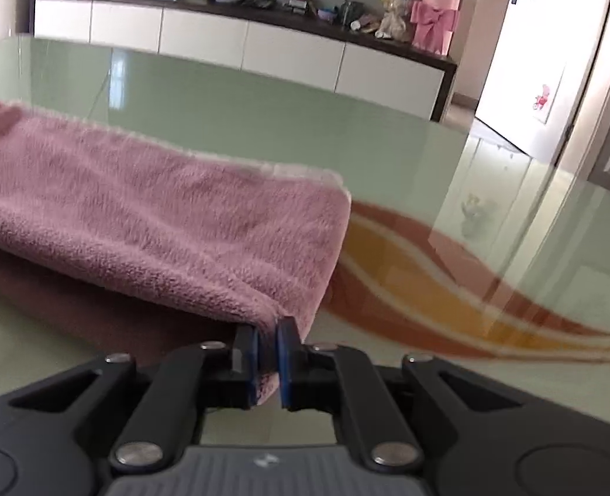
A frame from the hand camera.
Question: Which is farther from the spot the photo was taken from, the spot at (437, 296) or the spot at (506, 269)?
Answer: The spot at (506, 269).

Question: What is the depth value of the spot at (359, 222)?
Answer: Roughly 27.3 centimeters.

Question: By what amount is the spot at (372, 33) deeper than the spot at (415, 409)?
Answer: Roughly 148.3 centimeters.

Question: Say the depth of the spot at (180, 215).
Answer: Roughly 21.2 centimeters.

